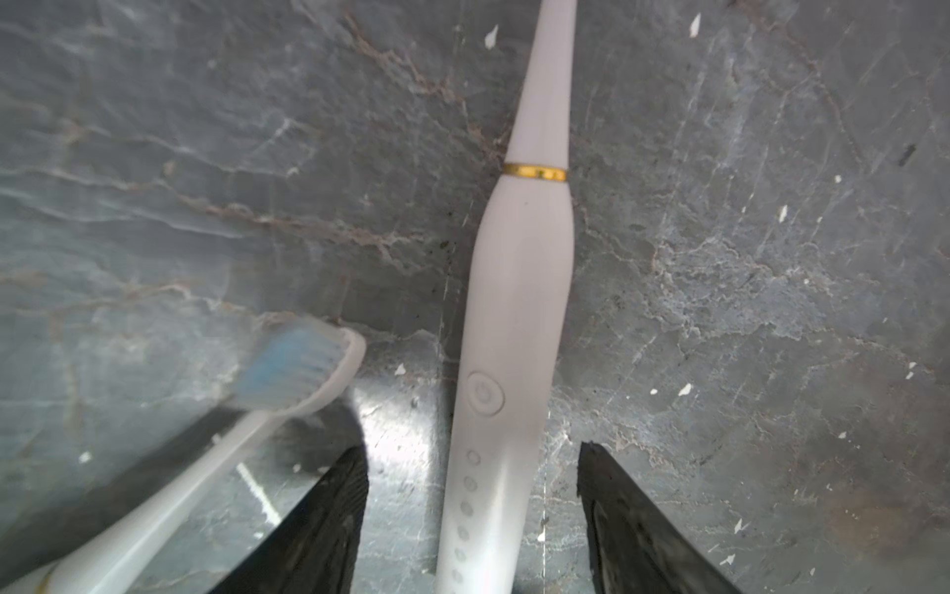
For the jaws to reach the toothbrush seen at (536, 172), they need to travel 1.3 centimetres right, 7.6 centimetres up and 1.1 centimetres forward.
